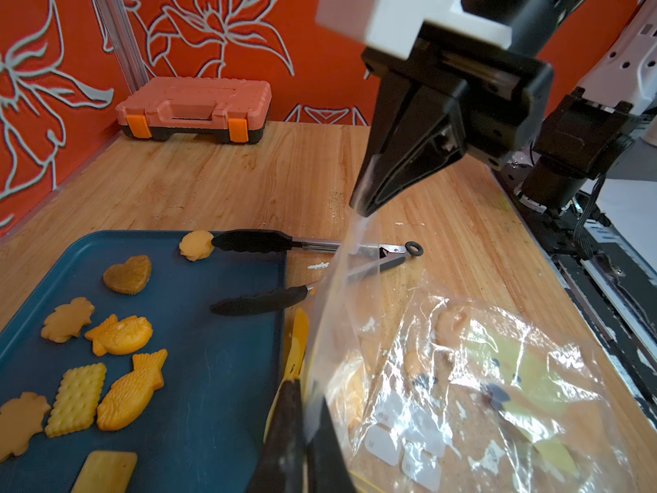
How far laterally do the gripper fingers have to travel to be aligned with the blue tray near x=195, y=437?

Estimate: 8.7 centimeters left.

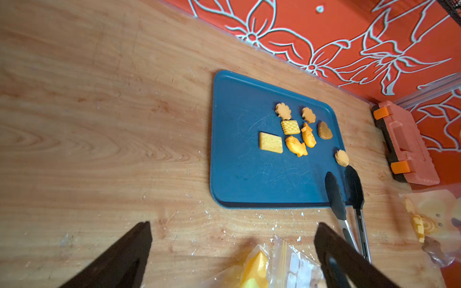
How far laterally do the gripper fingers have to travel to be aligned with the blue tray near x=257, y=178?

Estimate: 4.5 centimeters right.

